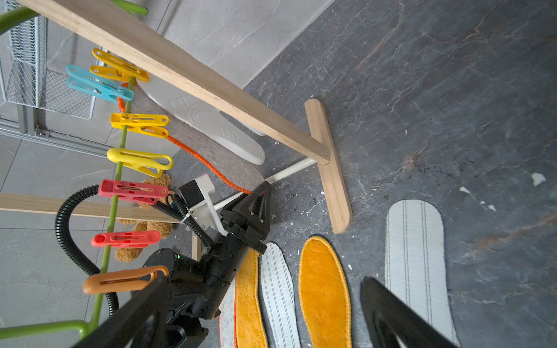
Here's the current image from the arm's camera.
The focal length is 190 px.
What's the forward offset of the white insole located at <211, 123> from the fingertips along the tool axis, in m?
approximately 0.235m
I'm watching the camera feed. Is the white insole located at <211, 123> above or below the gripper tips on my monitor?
above
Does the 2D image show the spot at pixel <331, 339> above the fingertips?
no
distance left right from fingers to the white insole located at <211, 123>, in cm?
left: 9.0cm
